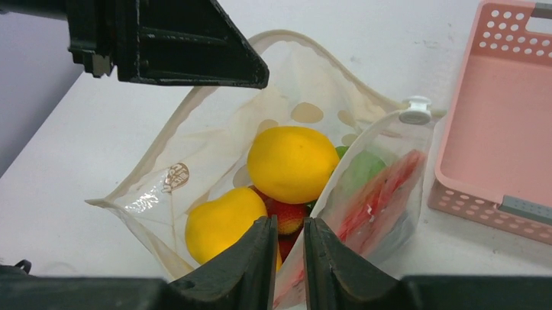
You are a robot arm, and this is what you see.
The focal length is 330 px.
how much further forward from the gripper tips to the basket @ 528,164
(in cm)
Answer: 19.1 centimetres.
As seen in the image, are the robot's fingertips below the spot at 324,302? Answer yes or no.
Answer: No.
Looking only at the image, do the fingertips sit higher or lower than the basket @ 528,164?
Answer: Lower.
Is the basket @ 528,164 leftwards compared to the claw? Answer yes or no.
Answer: No.
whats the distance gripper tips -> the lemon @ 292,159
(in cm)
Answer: 10.2 centimetres.
